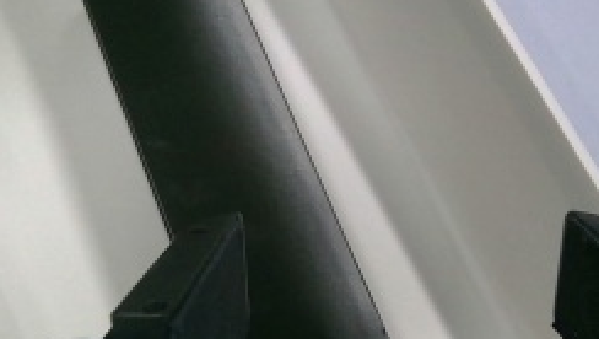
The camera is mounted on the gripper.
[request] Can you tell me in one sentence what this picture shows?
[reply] It is a close-up from a gripper with two dark fingers at the lower edge, looking at a wide black band running diagonally between pale grey surfaces, with a bluish area in the top right corner.
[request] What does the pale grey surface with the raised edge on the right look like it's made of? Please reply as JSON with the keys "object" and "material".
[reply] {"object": "pale grey surface with a raised edge", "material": "probably plastic"}
[request] What's the distance to the point near (524,101) from the camera position (cm)?
[reply] It's 17.6cm away.
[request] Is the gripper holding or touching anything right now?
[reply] Nothing can be seen held between its fingers, and whether they touch anything isn't clear.
[request] Which is further off, the point at (325,92) or the point near (231,175)?
[reply] It would be the point at (325,92).
